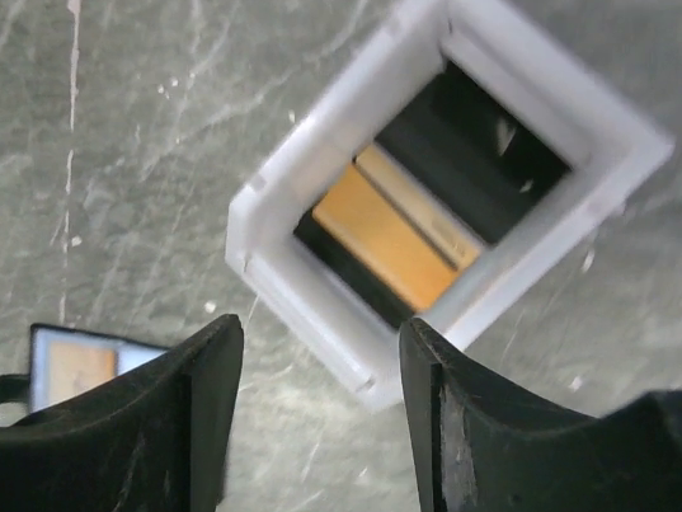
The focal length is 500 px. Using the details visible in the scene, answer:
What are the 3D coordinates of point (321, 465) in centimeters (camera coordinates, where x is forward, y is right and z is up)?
(31.1, -1.2, -13.2)

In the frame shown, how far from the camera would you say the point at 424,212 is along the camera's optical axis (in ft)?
0.898

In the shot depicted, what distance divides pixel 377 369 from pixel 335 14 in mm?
205

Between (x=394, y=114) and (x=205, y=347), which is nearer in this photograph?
(x=205, y=347)

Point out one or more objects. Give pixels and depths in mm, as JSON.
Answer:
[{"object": "tray", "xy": [320, 343], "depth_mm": 265}]

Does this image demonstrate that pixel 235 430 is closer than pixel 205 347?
No

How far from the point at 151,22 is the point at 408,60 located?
0.193 metres

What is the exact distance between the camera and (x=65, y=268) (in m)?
0.351

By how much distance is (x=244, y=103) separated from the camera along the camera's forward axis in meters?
0.311

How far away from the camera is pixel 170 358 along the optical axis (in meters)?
0.107

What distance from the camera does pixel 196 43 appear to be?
12.49 inches

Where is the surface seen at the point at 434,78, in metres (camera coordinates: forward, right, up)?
(0.266, 0.050, 0.094)

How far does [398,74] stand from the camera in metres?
0.232

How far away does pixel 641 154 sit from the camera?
0.190 meters

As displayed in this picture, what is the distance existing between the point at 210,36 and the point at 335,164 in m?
0.124

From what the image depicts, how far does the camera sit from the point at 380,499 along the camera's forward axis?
0.993 feet

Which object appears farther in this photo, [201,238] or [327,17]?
[201,238]

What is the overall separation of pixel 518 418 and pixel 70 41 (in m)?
0.383
